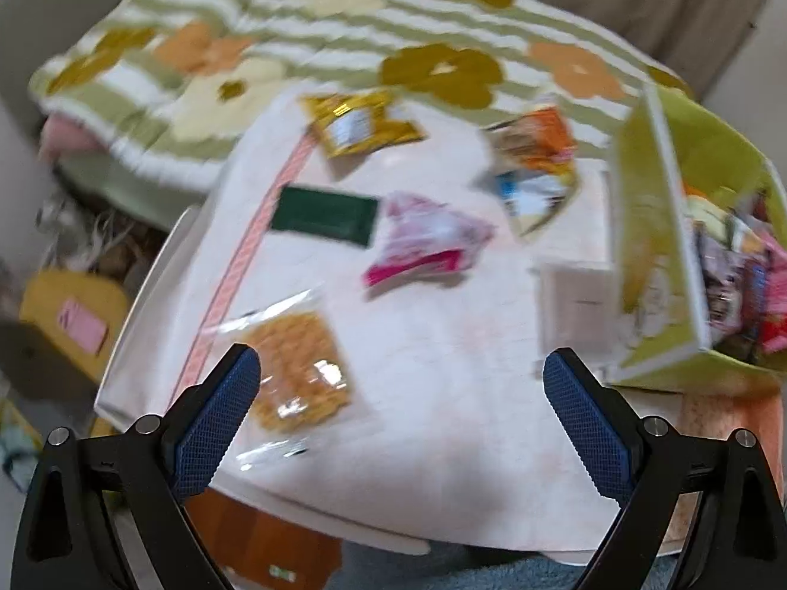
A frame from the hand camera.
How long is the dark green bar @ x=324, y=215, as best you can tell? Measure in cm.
9.6 cm
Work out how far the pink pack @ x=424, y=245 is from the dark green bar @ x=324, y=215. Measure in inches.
4.3 in
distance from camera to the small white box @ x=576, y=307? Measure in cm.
28.3 cm
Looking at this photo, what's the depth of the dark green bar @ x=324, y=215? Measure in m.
0.326 m
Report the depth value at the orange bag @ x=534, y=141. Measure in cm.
30.2 cm
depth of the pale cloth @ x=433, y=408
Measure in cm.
26.3 cm
